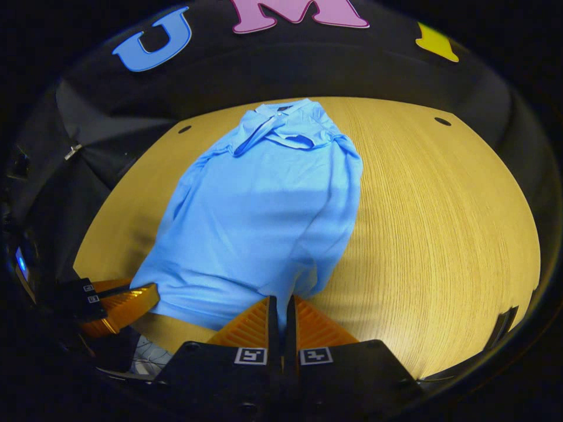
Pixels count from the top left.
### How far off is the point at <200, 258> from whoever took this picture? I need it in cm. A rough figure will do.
Approx. 20 cm.

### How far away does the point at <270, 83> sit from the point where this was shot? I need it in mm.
Approx. 468 mm.

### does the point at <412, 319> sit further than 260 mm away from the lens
No.

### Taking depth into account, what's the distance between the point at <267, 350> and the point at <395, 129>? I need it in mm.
Approx. 457 mm.

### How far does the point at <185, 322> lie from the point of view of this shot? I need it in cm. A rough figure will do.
Approx. 16 cm.

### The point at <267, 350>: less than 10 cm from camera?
Yes.

